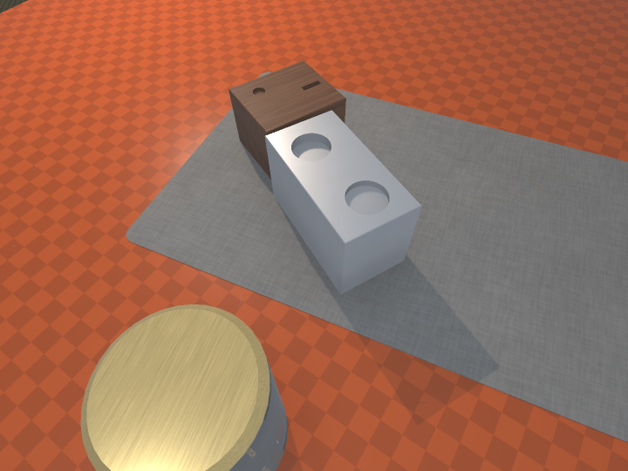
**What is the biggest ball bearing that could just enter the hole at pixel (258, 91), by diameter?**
about 11mm

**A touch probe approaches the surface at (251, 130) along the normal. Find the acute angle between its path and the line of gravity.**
about 90°

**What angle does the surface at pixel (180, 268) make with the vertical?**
about 89°

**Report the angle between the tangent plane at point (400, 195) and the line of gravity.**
about 90°

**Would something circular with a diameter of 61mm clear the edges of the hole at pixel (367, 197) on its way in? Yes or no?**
no

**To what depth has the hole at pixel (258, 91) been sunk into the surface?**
about 3mm

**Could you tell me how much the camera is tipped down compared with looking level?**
about 55°

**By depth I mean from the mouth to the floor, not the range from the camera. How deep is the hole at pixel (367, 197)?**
about 5mm

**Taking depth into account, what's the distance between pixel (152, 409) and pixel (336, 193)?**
about 165mm

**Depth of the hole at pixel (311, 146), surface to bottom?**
about 8mm

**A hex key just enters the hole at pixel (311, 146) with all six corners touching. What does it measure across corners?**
about 29mm

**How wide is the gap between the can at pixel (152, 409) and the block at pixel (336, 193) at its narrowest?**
about 81mm

